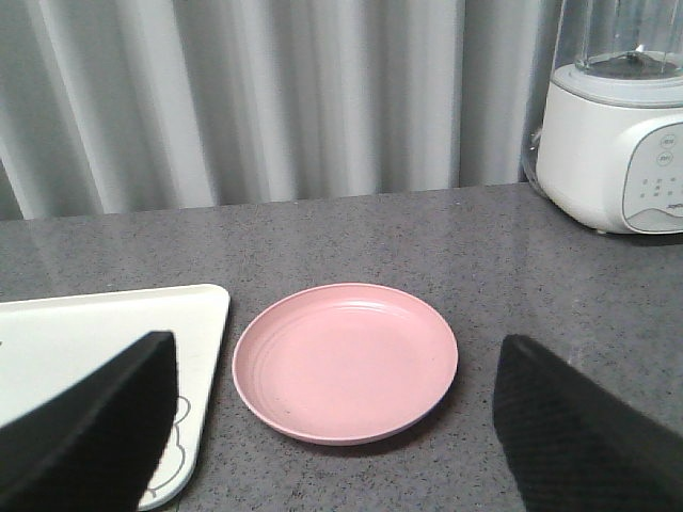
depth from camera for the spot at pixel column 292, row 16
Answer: 70.7 cm
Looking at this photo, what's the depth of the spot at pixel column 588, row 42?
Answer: 68.0 cm
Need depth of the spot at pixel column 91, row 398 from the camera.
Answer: 8.5 cm
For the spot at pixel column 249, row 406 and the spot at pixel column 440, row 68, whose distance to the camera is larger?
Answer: the spot at pixel column 440, row 68
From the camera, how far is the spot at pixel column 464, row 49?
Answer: 74.2 cm
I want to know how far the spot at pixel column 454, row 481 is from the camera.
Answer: 37.9 cm
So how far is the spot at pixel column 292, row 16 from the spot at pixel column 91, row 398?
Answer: 70.1 cm
